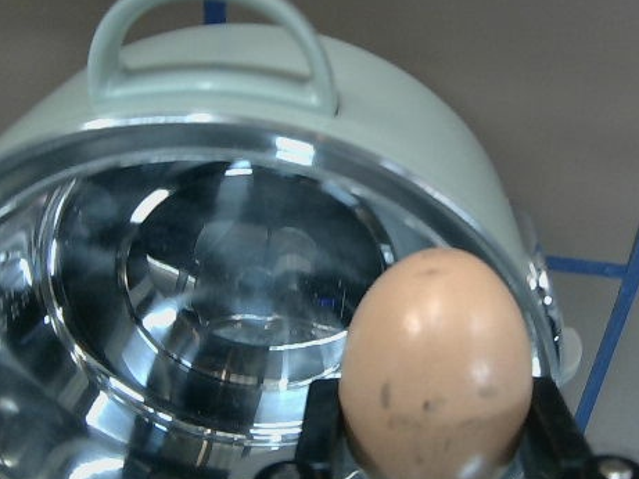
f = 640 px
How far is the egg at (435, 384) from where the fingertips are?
about 35 millimeters
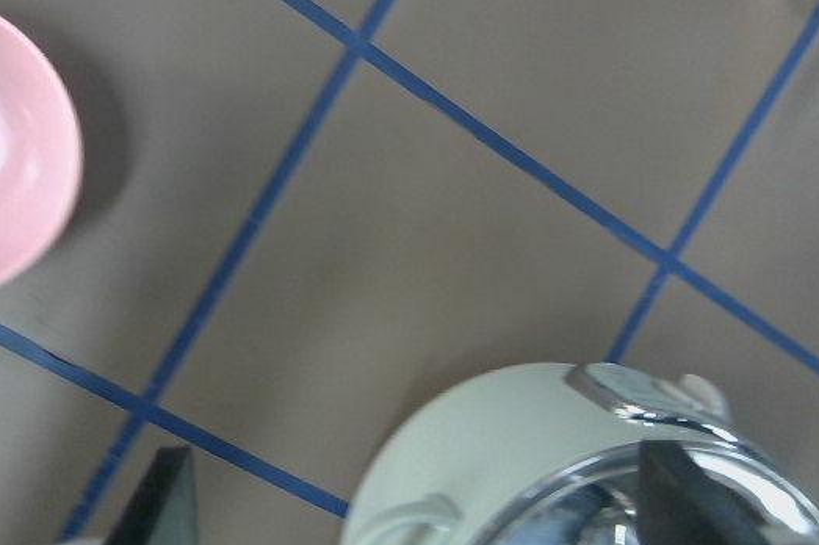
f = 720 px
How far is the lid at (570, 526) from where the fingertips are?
about 247 millimeters
